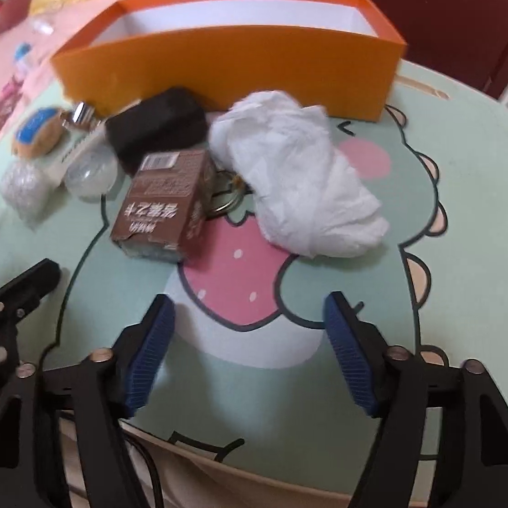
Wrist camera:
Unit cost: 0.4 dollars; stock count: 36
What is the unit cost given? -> The unit cost is 0.4 dollars.
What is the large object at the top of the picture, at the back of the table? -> An open orange box
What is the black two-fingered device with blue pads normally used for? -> It is used for gripping and picking up objects.
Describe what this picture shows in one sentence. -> A robot gripper with two blue-padded fingers is over a pale green table with a cartoon design, where a small brown box, a crumpled white item, an open orange box and other small things are lying.
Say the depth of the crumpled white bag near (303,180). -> 114 mm.
